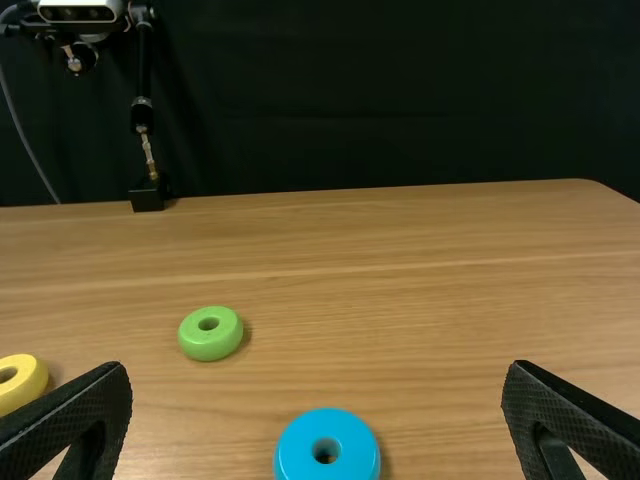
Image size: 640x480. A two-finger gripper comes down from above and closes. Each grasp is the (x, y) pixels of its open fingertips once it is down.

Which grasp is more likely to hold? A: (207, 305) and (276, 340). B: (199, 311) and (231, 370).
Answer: B

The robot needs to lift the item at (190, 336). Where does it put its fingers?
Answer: [[168, 351], [255, 327]]

